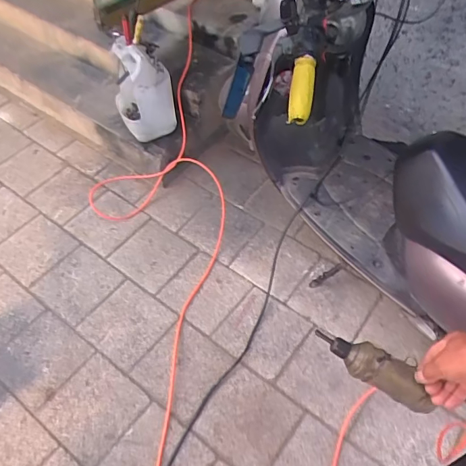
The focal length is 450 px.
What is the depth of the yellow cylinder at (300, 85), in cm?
82.4
